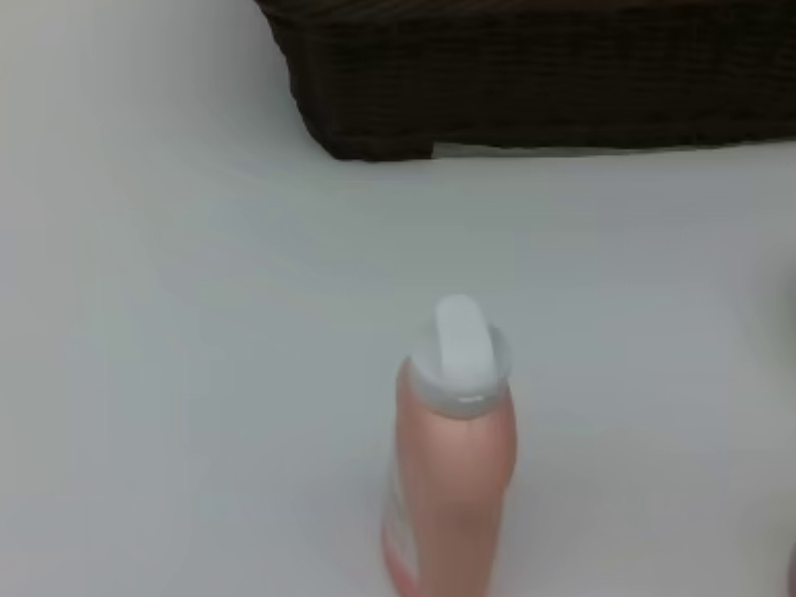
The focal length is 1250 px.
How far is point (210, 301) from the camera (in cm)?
48.7
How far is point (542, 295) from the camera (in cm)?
49.5
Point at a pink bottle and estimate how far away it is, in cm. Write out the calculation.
Pixel: (452, 463)
Opposite edges: (394, 456), (513, 468)
Size in the image = sqrt((513 - 394)^2 + (468 - 456)^2) = 120 px
True size ≈ 3.5 cm
Distance from the camera = focal length * true size / size in the image = 1250 * 3.5 / 120 = 36.5 cm
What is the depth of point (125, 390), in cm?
45.9
